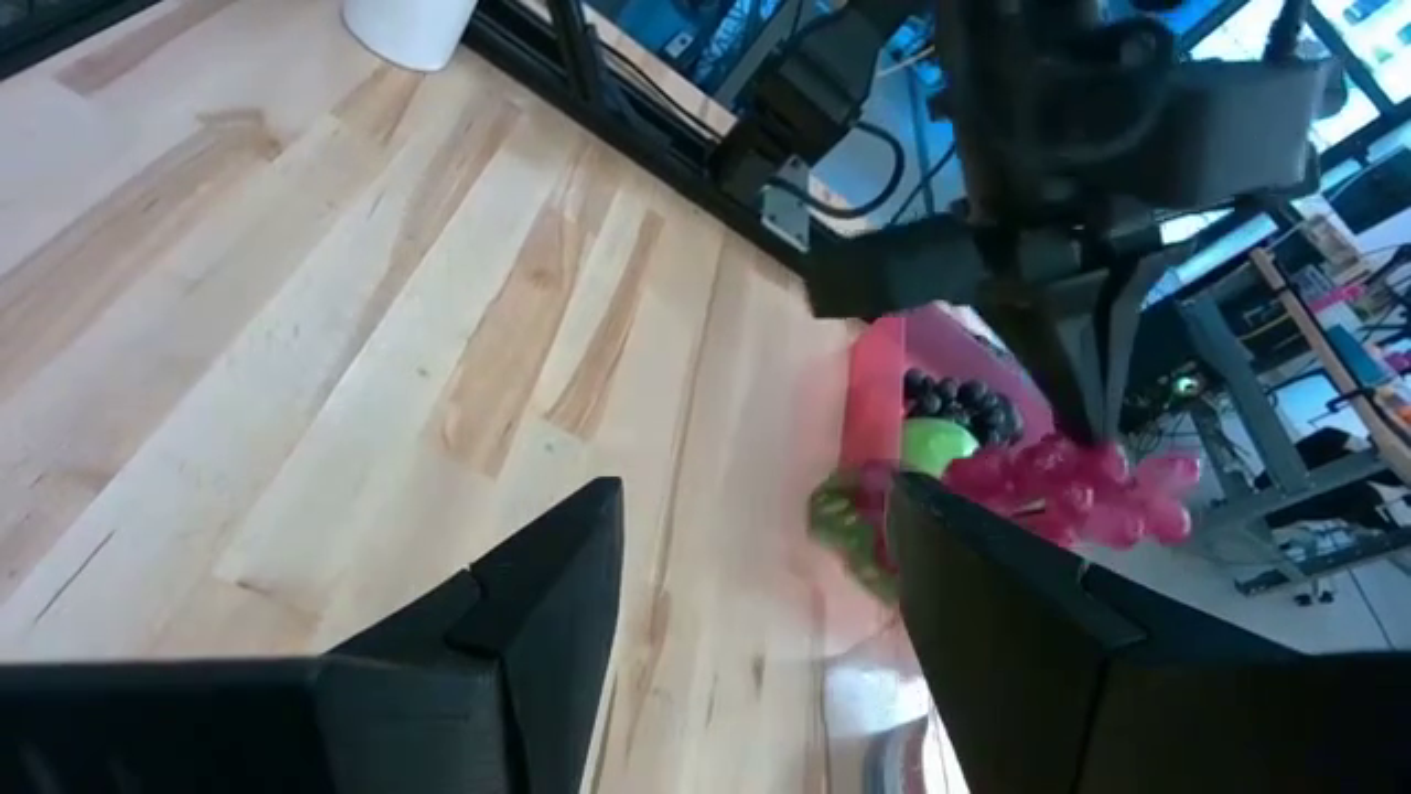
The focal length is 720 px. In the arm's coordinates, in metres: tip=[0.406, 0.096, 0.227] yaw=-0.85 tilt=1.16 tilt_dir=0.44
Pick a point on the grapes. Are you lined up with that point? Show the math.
Grapes: pixel (1085, 490)
Where the gripper would land if it went straight down: below the picture
Offset right in the picture ≈ 0.181 m
Offset up in the picture ≈ 0.090 m
Picture right, in the arm's axes = (cos(yaw), sin(yaw)) = (cos(-0.85), sin(-0.85)) = (0.660, -0.751)
Picture up, in the arm's axes = (-sin(yaw), cos(yaw)) = (0.751, 0.660)
Move = offset right × picture right + offset up × picture up = 0.181 × (0.660, -0.751) + 0.090 × (0.751, 0.660) = (0.187, -0.077) m
Target = tip + move = (0.406, 0.096) + (0.187, -0.077) = (0.593, 0.019) m
Distance to move = √(0.187² + (-0.077)²) = 0.202 m
Lined up (within 0.02 m)? 0.202 ≥ 0.02, so no
